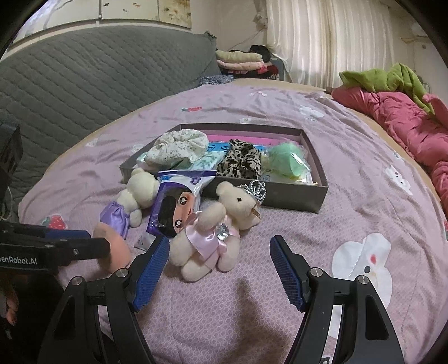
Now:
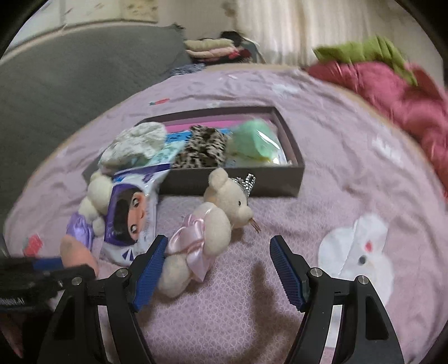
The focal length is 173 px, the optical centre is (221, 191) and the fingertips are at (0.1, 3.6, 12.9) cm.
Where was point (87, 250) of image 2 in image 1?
[121, 238]
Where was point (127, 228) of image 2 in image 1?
[172, 222]
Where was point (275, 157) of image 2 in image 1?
[304, 177]
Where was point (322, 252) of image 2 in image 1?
[335, 259]
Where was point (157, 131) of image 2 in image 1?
[200, 139]
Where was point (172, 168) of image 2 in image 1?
[216, 175]
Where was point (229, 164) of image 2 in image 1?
[264, 178]
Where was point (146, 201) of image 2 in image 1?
[194, 200]
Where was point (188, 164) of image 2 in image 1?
[230, 173]
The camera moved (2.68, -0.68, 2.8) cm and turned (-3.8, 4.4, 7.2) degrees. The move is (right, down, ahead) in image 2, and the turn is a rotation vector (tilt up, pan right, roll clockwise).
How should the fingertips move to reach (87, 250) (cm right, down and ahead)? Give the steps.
Match in image 1: (121, 238)
Lens distortion: too large to triangulate
Depth ≈ 13.7 cm
Right of the camera ≈ -14.4 cm
Down from the camera ≈ 6.3 cm
Offset = (right, down, depth) − fingertips = (-14.4, 6.3, 13.7) − (0.1, 3.6, 12.9) = (-14.5, 2.7, 0.8) cm
Is that point where the fingertips would close? no
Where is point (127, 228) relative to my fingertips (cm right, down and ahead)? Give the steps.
Match in image 1: (172, 222)
Lens distortion: too large to triangulate
Depth ≈ 13.9 cm
Right of the camera ≈ -8.5 cm
Down from the camera ≈ 3.4 cm
Offset = (right, down, depth) − fingertips = (-8.5, 3.4, 13.9) − (0.1, 3.6, 12.9) = (-8.6, -0.2, 1.0) cm
Is that point where the fingertips would close? no
